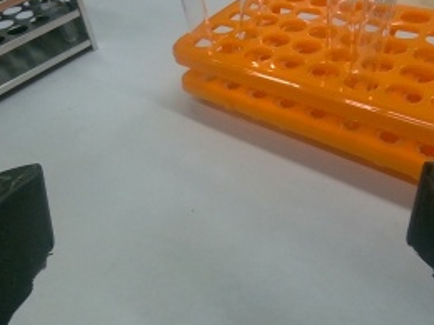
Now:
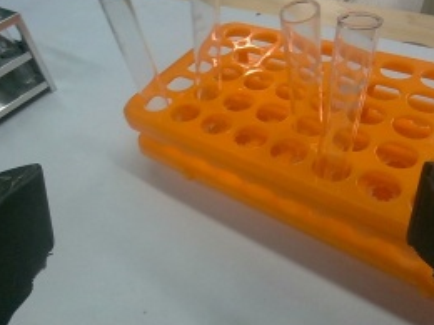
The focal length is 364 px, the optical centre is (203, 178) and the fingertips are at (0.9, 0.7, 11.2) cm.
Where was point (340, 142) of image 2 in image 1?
[369, 65]
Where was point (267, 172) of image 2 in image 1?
[303, 92]
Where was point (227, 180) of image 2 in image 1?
[264, 107]
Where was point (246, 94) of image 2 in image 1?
[283, 35]
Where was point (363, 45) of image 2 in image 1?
out of view
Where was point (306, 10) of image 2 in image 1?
out of view
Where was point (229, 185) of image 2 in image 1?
[266, 111]
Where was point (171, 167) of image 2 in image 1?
[211, 102]
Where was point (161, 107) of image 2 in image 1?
[207, 45]
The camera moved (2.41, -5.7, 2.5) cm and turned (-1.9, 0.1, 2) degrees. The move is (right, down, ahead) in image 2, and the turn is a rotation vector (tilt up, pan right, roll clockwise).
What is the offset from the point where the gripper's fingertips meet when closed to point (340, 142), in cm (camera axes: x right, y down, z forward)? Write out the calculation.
Same point in image 1: (369, 65)
Lens distortion: small
Without the rotation = (369, 65) rotated by (1.9, -0.1, -2) degrees = (366, 46)
Disparity in y = 46 - 142 = -96 px
Pixels from centre = 46 - 178 = -132 px
Depth = (focal length * move down - pixels from centre * move ahead) / disparity = (364 * (-5.7) - (-132) * 2.5) / (-96) = (-2074.8 - (-330)) / (-96) = -1744.8 / (-96) = 18.2 cm
Right of the camera = (x - centre x) * depth / focal length = (340 - 203) * 18.2 / 364 = 6.9 cm
Down from the camera = (y - centre y) * depth / focal length = (142 - 178) * 18.2 / 364 = -1.8 cm
From the fingertips = (right, down, depth) - fingertips = (6.9, -1.8, 18.2) - (0.9, 0.7, 11.2) = (6.0, -2.5, 7.0) cm
Between the fingers? no
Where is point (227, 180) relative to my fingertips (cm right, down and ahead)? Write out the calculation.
Same point in image 1: (264, 107)
Lens distortion: small
Without the rotation = (264, 107) rotated by (1.9, -0.1, -2) degrees = (261, 92)
Disparity in y = 92 - 180 = -88 px
Pixels from centre = 92 - 178 = -86 px
Depth = (focal length * move down - pixels from centre * move ahead) / disparity = (364 * (-5.7) - (-86) * 2.5) / (-88) = (-2074.8 - (-215)) / (-88) = -1859.8 / (-88) = 21.1 cm
Right of the camera = (x - centre x) * depth / focal length = (227 - 203) * 21.1 / 364 = 1.4 cm
Down from the camera = (y - centre y) * depth / focal length = (180 - 178) * 21.1 / 364 = 0.1 cm
From the fingertips = (right, down, depth) - fingertips = (1.4, 0.1, 21.1) - (0.9, 0.7, 11.2) = (0.5, -0.6, 9.9) cm
Between the fingers? no
